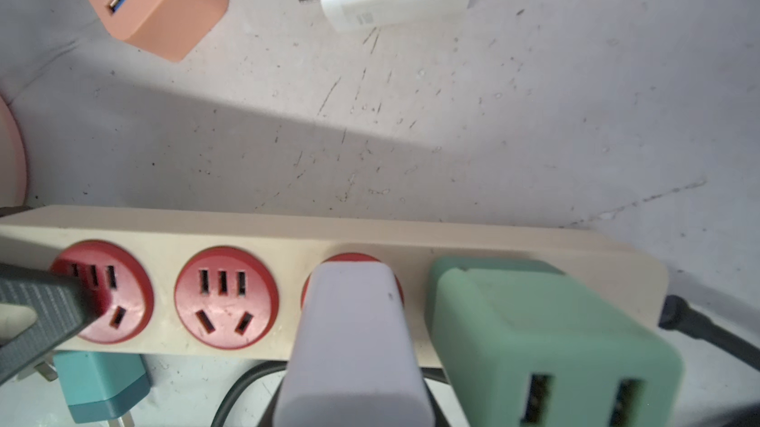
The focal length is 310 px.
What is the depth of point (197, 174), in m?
0.174
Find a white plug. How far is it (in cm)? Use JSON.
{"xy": [353, 414], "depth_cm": 6.0}
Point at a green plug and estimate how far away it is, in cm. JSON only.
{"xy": [516, 350], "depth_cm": 6.7}
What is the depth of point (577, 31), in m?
0.124
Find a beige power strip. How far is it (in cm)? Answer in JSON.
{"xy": [163, 238], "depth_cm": 10.5}
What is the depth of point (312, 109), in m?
0.153
